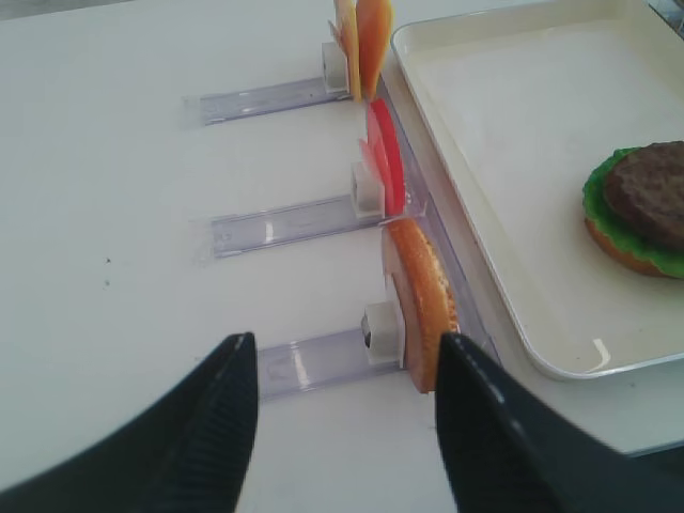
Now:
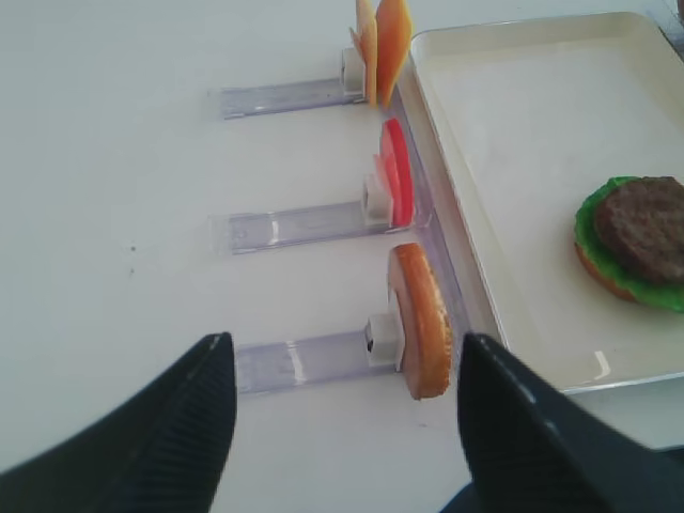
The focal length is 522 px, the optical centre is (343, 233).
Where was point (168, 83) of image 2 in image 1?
[145, 95]
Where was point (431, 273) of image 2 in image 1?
[427, 243]
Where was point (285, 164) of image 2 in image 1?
[269, 163]
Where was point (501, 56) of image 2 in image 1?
[488, 44]
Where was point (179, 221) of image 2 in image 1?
[157, 229]
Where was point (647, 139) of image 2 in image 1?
[649, 112]
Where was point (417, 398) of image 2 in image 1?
[423, 391]
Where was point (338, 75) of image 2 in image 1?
[320, 74]
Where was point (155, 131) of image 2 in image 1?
[132, 142]
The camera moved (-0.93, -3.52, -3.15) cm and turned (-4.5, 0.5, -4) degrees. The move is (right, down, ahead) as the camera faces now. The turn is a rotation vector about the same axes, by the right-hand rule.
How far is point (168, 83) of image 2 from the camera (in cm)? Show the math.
In image 1: (145, 95)
Lens distortion: small
Without the rotation = (145, 95) rotated by (4.5, -0.5, 4) degrees = (147, 35)
Parallax in y = 35 - 83 = -48 px
Pixels from centre = 35 - 233 = -198 px
Depth = (focal length * move down - pixels from centre * move ahead) / parallax = (522 * (-3.52) - (-198) * (-3.15)) / (-48) = (-1837.44 - 623.7) / (-48) = -2461.14 / (-48) = 51.3 cm
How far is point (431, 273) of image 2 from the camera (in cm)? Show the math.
In image 1: (427, 243)
Lens distortion: small
Without the rotation = (427, 243) rotated by (4.5, -0.5, 4) degrees = (423, 208)
Parallax in y = 208 - 273 = -65 px
Pixels from centre = 208 - 233 = -25 px
Depth = (focal length * move down - pixels from centre * move ahead) / parallax = (522 * (-3.52) - (-25) * (-3.15)) / (-65) = (-1837.44 - 78.75) / (-65) = -1916.19 / (-65) = 29.5 cm
